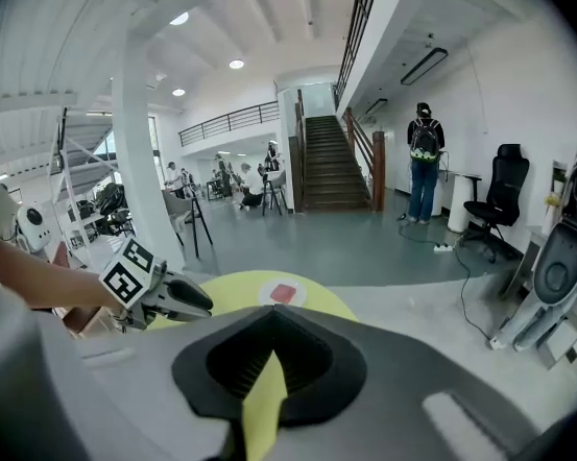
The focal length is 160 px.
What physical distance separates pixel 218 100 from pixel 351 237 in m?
7.150

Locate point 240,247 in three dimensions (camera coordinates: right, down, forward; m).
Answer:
(-0.549, 0.200, 1.745)

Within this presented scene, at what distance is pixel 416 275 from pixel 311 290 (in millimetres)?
1092

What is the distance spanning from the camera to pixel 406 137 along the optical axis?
2.861 meters

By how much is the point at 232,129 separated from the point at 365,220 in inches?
235.86

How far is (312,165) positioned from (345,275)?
9.514 feet

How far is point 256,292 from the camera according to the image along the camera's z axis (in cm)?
48.9

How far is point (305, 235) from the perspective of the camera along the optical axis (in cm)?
190.5

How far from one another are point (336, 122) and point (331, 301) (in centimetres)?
586.8

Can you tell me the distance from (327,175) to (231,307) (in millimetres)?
3191

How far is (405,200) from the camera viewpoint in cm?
295.9

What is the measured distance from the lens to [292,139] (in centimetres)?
226.5

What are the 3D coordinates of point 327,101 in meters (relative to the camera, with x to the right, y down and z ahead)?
(1.713, -5.385, 5.451)

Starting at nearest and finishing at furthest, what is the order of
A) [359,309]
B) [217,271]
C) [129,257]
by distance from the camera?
1. [129,257]
2. [359,309]
3. [217,271]

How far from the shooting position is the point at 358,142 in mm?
3155

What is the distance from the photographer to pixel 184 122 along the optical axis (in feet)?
17.002

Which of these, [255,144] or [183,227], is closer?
[183,227]

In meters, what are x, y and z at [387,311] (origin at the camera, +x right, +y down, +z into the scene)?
(0.600, 0.482, 0.811)

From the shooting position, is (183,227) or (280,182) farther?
(280,182)

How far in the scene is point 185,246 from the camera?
185.8cm

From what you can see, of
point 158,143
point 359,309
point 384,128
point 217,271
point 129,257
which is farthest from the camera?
point 158,143

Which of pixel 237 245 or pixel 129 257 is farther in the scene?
pixel 237 245

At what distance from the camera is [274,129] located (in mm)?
5329
